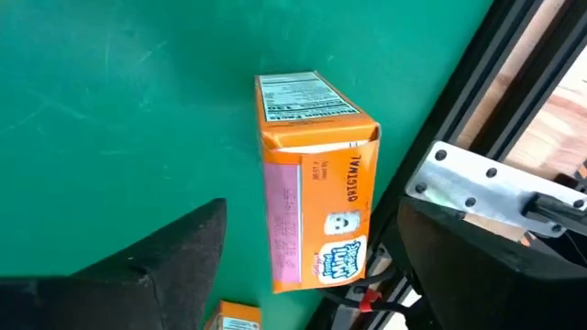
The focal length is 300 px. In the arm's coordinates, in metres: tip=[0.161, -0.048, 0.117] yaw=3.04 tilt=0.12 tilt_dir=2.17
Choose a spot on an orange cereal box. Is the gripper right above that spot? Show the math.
Orange cereal box: at (316, 183)
Where the gripper would land: (320, 213)
Gap right in the picture ≈ -0.002 m
Gap up in the picture ≈ 0.014 m
Picture right, in the arm's axes = (cos(yaw), sin(yaw)) = (cos(3.04), sin(3.04)) = (-0.995, 0.101)
Picture up, in the arm's axes = (-sin(yaw), cos(yaw)) = (-0.101, -0.995)
Move = gap right · picture right + gap up · picture up = -0.002 · (-0.995, 0.101) + 0.014 · (-0.101, -0.995) = (0.001, -0.014) m
Goal = tip + move = (0.161, -0.048) + (0.001, -0.014) = (0.162, -0.062) m
Distance to move = √(0.001² + (-0.014)²) = 0.014 m
Lined up (within 0.02 m)? 0.014 < 0.02, so yes
